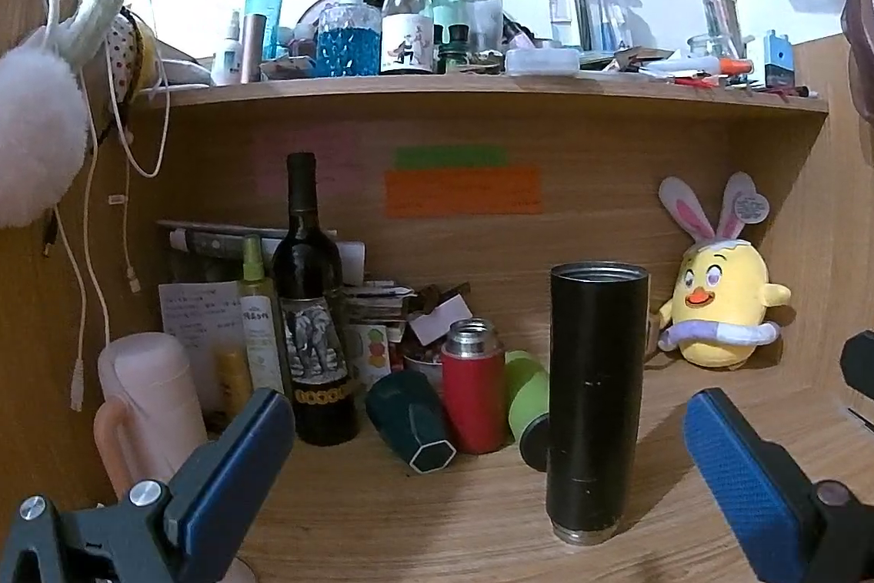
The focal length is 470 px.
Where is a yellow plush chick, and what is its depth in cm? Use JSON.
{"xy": [722, 312], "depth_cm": 55.6}
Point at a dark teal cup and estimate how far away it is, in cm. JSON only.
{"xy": [410, 423], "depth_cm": 40.7}
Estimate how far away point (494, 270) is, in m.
0.649
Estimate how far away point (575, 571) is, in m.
0.279
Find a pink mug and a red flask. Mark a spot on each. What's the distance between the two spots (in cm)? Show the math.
Pink mug: pixel (148, 416), depth ≈ 27.1 cm
Red flask: pixel (473, 389), depth ≈ 42.5 cm
Offset across the image ≈ 23.9 cm
Depth offset = 42.5 - 27.1 = 15.4 cm
Distance = sqrt(offset across the image^2 + depth offset^2) = sqrt(23.9^2 + 15.4^2) = 28.4 cm
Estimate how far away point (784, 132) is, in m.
0.543
